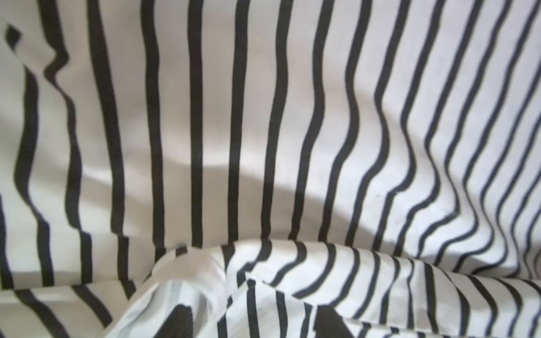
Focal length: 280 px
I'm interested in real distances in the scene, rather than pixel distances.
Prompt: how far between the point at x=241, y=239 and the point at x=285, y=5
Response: Roughly 4.4 inches.

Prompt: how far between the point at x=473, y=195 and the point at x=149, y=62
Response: Roughly 8.0 inches.

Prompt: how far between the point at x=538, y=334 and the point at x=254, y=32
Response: Roughly 9.8 inches.

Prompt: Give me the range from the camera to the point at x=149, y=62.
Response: Roughly 4.4 inches.

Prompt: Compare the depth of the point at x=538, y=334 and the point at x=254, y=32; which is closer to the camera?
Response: The point at x=254, y=32.

